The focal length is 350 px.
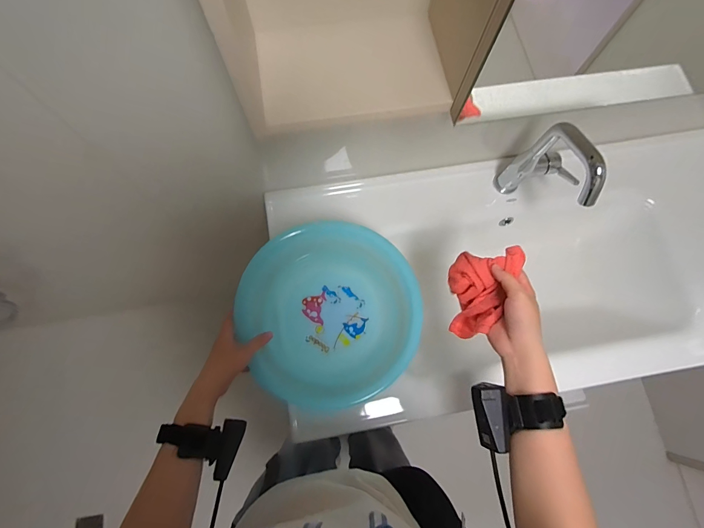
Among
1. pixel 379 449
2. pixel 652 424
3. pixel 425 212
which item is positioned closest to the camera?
pixel 425 212

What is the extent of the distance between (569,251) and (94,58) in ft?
3.815

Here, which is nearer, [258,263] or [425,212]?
[258,263]

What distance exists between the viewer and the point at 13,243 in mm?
947

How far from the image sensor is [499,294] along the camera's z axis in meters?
0.451

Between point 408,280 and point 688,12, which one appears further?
point 688,12

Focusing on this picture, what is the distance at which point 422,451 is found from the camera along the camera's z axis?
0.620 m

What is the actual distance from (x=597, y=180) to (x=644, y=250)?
1.264ft

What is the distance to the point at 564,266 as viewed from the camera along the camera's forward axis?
813 millimetres

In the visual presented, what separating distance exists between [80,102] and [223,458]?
876 mm

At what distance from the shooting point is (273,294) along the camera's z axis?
62.0cm

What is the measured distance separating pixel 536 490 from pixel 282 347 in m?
0.416

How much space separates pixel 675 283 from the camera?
0.713 m

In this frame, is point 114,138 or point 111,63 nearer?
point 111,63

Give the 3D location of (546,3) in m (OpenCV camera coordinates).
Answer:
(1.041, -1.390, 1.858)

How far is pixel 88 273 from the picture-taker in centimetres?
119.7

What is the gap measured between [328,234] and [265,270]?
0.125 m

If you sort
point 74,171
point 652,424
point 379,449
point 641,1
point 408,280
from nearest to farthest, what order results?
point 408,280 < point 379,449 < point 74,171 < point 641,1 < point 652,424

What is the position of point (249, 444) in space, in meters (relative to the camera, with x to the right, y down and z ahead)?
(-0.379, 0.667, 1.287)

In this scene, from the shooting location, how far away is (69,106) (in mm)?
815

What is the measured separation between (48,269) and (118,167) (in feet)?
1.290

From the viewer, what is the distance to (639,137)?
2.507 ft

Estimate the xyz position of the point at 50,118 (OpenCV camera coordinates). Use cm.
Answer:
(-70.1, -33.7, 81.2)
